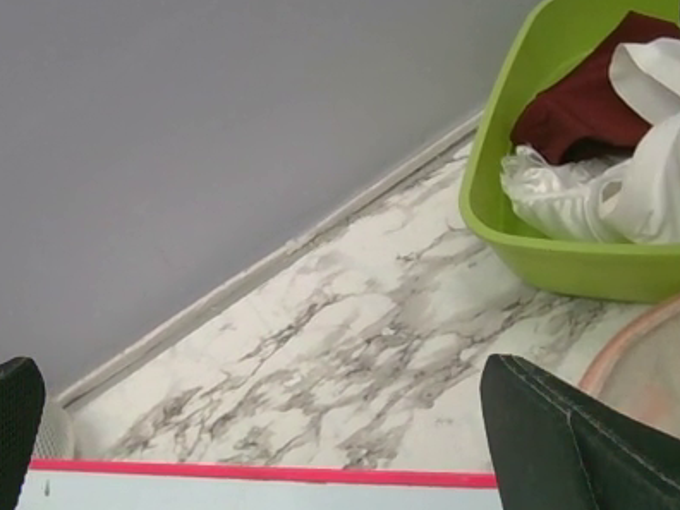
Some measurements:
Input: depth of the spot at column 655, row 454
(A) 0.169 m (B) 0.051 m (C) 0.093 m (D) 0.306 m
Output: (C)
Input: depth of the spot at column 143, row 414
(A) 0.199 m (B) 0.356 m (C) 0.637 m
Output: (C)
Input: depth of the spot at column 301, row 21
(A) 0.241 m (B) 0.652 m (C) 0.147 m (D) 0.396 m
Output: (B)
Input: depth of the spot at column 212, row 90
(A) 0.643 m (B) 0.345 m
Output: (A)
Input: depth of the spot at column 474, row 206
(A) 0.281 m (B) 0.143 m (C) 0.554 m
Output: (C)
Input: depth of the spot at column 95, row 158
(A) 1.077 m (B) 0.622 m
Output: (B)
